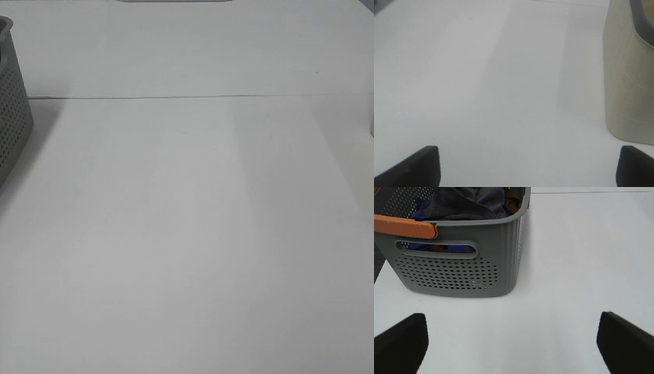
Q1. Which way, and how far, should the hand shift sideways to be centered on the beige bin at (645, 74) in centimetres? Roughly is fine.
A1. 14 cm to the right

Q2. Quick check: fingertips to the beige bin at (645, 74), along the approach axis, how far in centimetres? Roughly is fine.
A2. 18 cm

